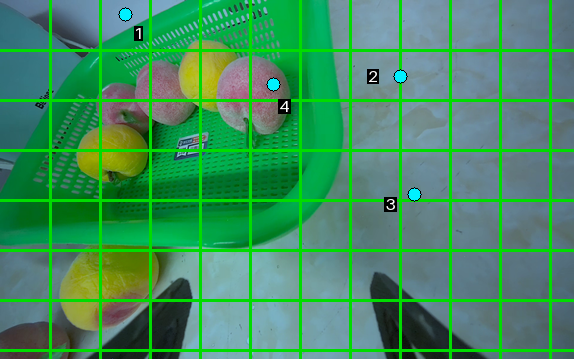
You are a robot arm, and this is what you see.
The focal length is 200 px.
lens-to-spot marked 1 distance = 0.429 meters
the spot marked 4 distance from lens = 0.201 meters
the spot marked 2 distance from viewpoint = 0.223 meters
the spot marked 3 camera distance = 0.177 meters
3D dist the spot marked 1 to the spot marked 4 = 0.461 meters
